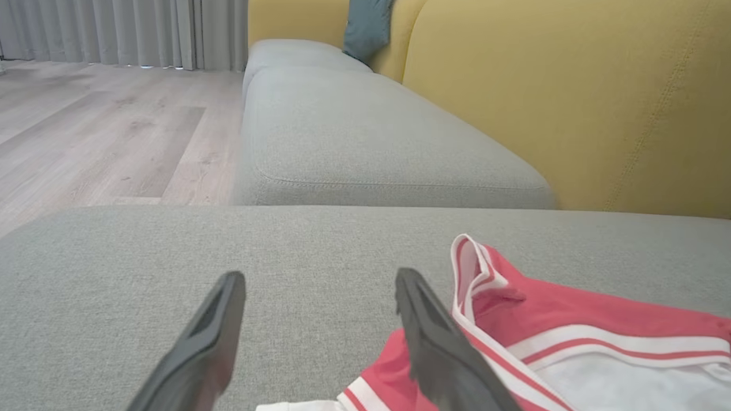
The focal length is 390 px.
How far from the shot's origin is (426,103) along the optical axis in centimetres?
119.4

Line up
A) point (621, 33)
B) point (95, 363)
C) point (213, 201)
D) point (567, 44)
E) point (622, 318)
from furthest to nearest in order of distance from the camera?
point (213, 201)
point (567, 44)
point (621, 33)
point (622, 318)
point (95, 363)

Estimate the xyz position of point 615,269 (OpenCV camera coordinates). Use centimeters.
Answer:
(23.0, 6.0, 37.6)

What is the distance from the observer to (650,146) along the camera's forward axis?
2.167 ft

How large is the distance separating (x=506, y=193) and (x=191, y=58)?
3.405m

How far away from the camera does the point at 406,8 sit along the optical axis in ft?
5.509

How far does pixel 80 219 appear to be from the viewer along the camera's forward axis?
14.13 inches

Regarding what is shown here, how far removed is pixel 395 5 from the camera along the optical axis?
1.776 meters

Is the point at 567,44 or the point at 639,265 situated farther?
the point at 567,44

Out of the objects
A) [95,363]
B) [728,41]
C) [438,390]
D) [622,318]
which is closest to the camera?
[438,390]

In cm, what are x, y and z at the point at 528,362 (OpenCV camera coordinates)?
(8.6, 8.3, 20.5)

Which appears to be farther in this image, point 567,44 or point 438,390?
point 567,44

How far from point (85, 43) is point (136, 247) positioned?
3.801m

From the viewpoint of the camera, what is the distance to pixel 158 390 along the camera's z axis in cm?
6.2

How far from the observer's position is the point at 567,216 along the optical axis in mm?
499

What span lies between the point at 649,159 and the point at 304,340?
2.189 ft

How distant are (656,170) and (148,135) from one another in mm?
1792

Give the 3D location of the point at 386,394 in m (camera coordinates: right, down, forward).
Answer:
(0.012, 0.101, 0.199)

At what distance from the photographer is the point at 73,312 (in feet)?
0.774

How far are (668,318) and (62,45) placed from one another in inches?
164.53

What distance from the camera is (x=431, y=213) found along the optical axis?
1.520 feet

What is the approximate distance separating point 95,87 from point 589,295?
298.8cm
